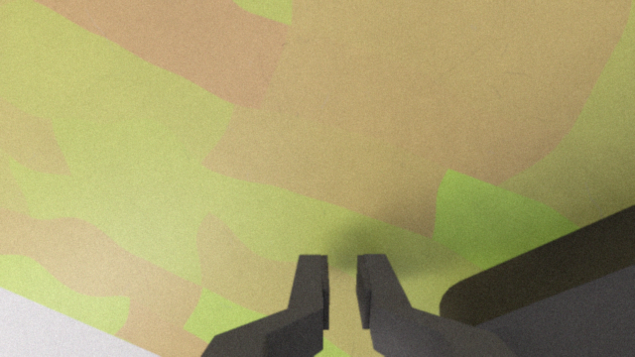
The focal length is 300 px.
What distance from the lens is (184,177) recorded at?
121mm

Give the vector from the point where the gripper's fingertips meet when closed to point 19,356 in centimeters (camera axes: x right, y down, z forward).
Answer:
(-18.2, 6.8, 6.1)

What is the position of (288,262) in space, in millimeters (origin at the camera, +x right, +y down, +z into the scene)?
(-12, 34, 123)

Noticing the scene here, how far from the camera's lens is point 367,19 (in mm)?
95

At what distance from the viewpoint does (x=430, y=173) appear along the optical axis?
104 mm

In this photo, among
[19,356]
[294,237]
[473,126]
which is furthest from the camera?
[19,356]

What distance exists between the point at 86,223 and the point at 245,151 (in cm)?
8.6

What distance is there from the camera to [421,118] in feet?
0.327

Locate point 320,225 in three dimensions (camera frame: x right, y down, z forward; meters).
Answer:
(0.001, 0.018, 0.116)

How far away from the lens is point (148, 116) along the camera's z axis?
117mm

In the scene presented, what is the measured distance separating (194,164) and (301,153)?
0.043 metres

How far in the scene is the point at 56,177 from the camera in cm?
13.2

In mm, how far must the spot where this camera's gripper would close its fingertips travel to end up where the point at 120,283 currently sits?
108

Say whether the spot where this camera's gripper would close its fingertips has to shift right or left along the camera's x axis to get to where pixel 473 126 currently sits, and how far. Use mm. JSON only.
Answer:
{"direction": "right", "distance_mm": 42}

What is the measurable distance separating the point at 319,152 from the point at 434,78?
0.045 meters

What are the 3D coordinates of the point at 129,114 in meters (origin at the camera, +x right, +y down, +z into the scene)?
(-0.074, -0.025, 0.118)

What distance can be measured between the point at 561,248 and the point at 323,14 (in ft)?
0.355

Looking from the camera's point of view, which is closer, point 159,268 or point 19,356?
point 159,268

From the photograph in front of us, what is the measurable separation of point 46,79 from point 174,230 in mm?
78

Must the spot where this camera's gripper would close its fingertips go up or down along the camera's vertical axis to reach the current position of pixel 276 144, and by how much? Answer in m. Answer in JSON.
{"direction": "up", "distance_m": 0.048}

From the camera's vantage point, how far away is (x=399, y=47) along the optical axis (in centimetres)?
9.5

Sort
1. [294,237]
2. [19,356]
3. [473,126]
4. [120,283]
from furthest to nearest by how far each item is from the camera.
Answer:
[19,356] → [120,283] → [294,237] → [473,126]

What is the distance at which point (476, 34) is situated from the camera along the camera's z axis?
91mm

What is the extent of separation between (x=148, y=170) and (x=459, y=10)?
12.6 centimetres

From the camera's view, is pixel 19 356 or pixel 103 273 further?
pixel 19 356

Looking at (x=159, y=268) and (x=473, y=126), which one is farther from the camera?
(x=159, y=268)

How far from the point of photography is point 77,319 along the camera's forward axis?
15.4cm
